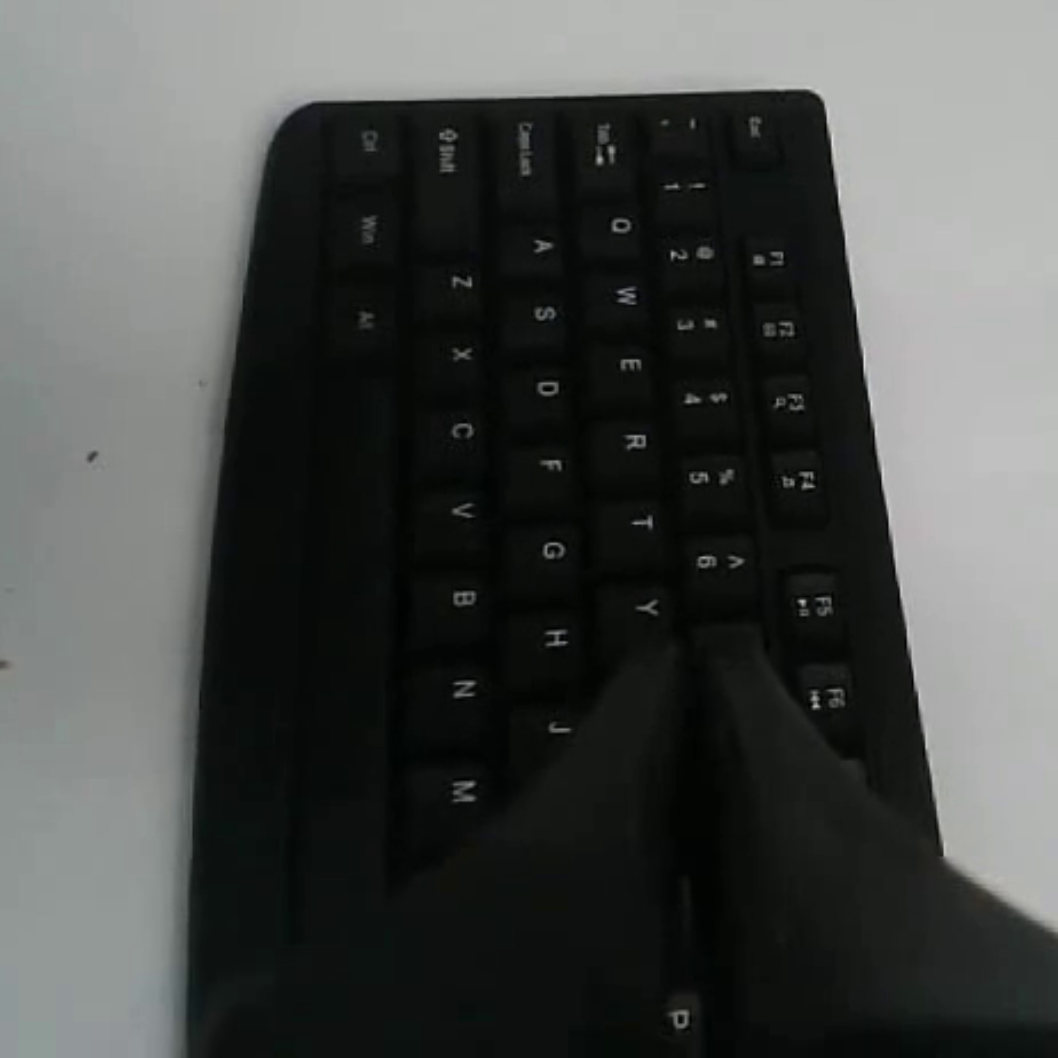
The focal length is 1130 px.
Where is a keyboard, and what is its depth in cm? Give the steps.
Location: (548, 427)
Opposite edges: (212, 571), (875, 467)
Size in the image = sqrt((875 - 212)^2 + (571 - 467)^2) = 671 px
Physical size ≈ 14.6 cm
Distance from the camera = focal length * physical size / size in the image = 1130 * 14.6 / 671 = 24.6 cm
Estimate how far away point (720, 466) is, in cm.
25.0
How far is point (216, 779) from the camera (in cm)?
22.3
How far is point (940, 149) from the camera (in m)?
0.314
